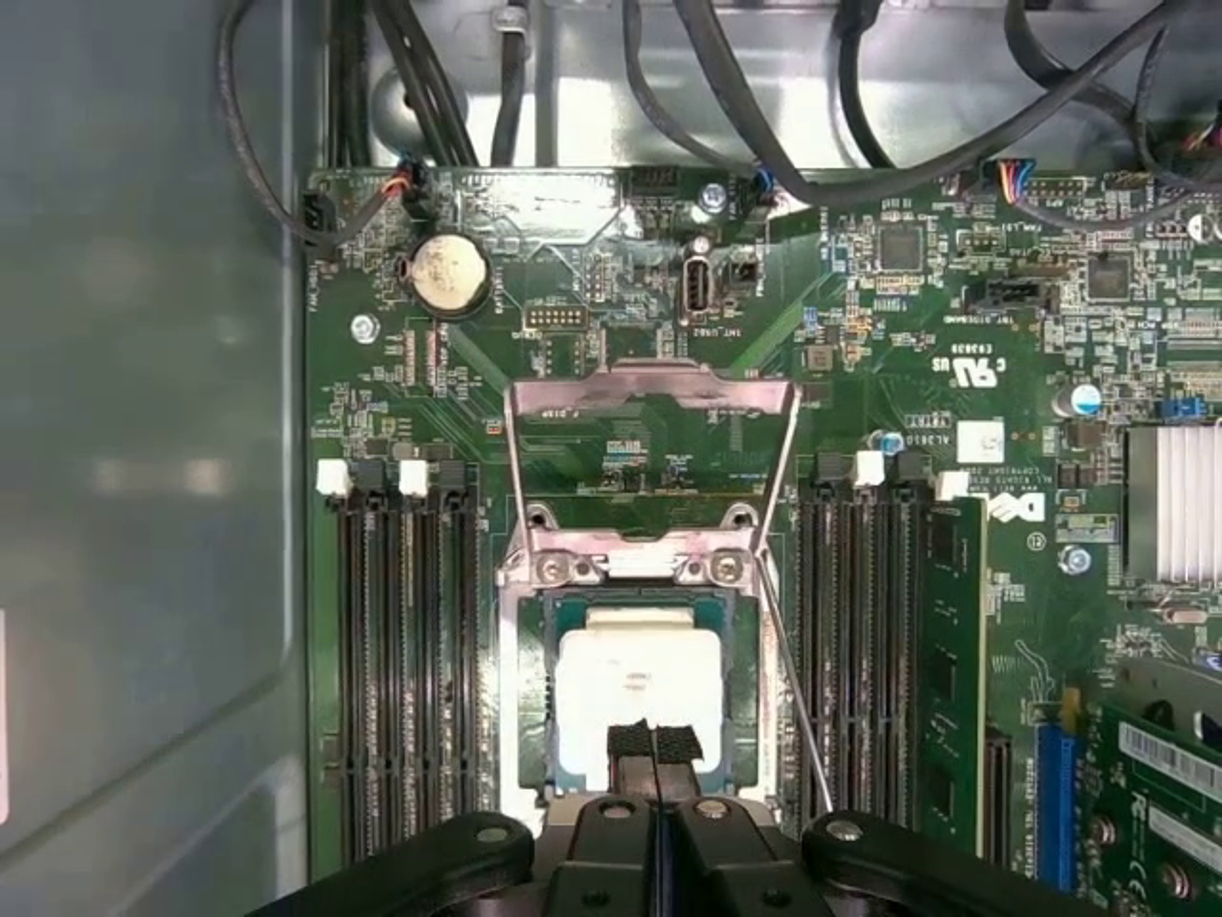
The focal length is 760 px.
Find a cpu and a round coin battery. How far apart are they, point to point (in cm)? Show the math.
Cpu: at (640, 677), depth ≈ 20.1 cm
Round coin battery: at (449, 274), depth ≈ 20.0 cm
Offset in the image plane ≈ 11.8 cm
Depth offset = 20.1 - 20.0 = 0.1 cm
Straight-line distance = √(offset in the image plane² + depth offset²) = √(11.8² + 0.1²) = 11.8 cm
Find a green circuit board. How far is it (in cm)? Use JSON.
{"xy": [898, 325], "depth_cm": 20.8}
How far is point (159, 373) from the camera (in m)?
0.143
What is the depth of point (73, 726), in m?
0.119
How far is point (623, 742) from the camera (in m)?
0.152
